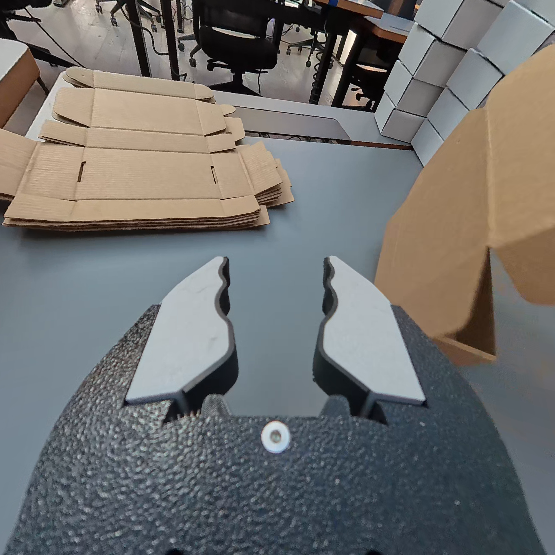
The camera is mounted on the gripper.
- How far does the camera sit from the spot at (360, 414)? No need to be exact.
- 66 mm
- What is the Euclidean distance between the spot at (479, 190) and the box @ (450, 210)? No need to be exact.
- 24 mm
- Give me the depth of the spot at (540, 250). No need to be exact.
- 102 mm
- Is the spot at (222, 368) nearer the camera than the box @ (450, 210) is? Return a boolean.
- true
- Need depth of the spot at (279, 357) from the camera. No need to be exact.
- 209 mm
